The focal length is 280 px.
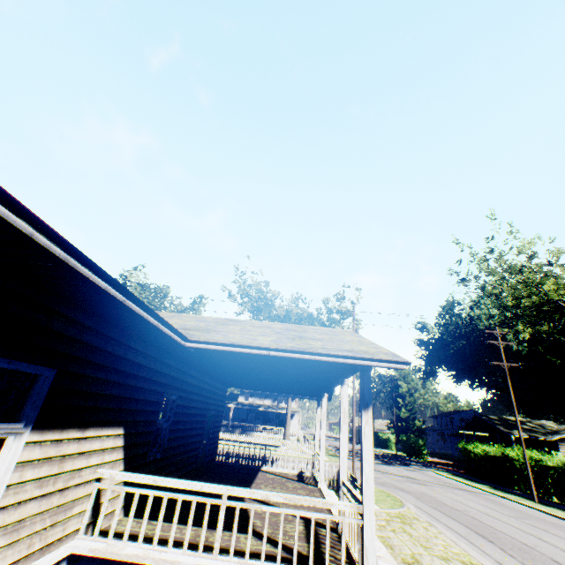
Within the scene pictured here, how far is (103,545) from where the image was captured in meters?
4.69

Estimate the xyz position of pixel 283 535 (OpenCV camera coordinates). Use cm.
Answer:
(3, 551, 615)

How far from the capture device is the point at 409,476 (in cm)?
2417

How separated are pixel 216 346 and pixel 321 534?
16.6ft

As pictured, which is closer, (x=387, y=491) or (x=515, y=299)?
(x=387, y=491)

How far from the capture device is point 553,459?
20000mm

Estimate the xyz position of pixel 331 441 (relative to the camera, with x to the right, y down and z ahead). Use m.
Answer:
(10.35, 33.67, 59.69)

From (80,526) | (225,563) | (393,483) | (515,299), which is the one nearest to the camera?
(225,563)

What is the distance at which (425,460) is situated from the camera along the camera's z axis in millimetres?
40719

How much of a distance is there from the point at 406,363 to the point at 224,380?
9062mm

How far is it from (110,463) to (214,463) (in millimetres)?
9449

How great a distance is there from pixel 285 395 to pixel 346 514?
9.12 m

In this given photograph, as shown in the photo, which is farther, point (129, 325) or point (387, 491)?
point (387, 491)

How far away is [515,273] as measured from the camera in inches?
1233

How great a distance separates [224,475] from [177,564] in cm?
759

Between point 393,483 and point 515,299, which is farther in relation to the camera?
point 515,299

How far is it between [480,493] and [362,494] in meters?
23.1

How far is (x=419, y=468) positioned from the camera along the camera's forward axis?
3073 cm

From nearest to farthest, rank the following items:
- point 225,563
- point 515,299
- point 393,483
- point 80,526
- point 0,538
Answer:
point 0,538 → point 225,563 → point 80,526 → point 393,483 → point 515,299

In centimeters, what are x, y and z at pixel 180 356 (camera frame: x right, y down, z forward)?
(-275, 199, 763)

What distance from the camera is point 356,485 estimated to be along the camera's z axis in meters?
12.1

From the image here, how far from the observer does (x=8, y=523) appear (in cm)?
357

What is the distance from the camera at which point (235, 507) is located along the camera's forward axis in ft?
25.0
